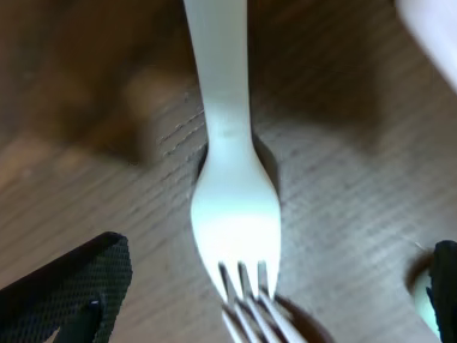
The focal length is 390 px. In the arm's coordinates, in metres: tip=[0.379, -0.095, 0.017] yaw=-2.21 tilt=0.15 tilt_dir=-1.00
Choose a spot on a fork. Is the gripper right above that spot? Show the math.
Fork: at (234, 209)
Spot straight below the gripper: (272, 223)
Error right in the picture ≈ -0.010 m
Error up in the picture ≈ 0.005 m
Picture right, in the arm's axes = (cos(yaw), sin(yaw)) = (cos(-2.21), sin(-2.21)) = (-0.597, -0.803)
Picture up, in the arm's axes = (-sin(yaw), cos(yaw)) = (0.803, -0.597)
Move = error right · picture right + error up · picture up = -0.010 · (-0.597, -0.803) + 0.005 · (0.803, -0.597) = (0.010, 0.005) m
New position = tip + move = (0.379, -0.095) + (0.010, 0.005) = (0.389, -0.090) m
Distance to move = √(0.010² + 0.005²) = 0.011 m
Lined up (within 0.02 m)? 0.011 < 0.02, so yes
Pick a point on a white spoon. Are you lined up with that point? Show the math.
White spoon: at (452, 7)
Spot straight below the gripper: (272, 223)
Error right in the picture ≈ 0.048 m
Error up in the picture ≈ 0.062 m
Picture right, in the arm's axes = (cos(yaw), sin(yaw)) = (cos(-2.21), sin(-2.21)) = (-0.597, -0.803)
Picture up, in the arm's axes = (-sin(yaw), cos(yaw)) = (0.803, -0.597)
Move = error right · picture right + error up · picture up = 0.048 · (-0.597, -0.803) + 0.062 · (0.803, -0.597) = (0.021, -0.076) m
New position = tip + move = (0.379, -0.095) + (0.021, -0.076) = (0.400, -0.171) m
Distance to move = √(0.021² + (-0.076)²) = 0.079 m
Lined up (within 0.02 m)? 0.079 ≥ 0.02, so no
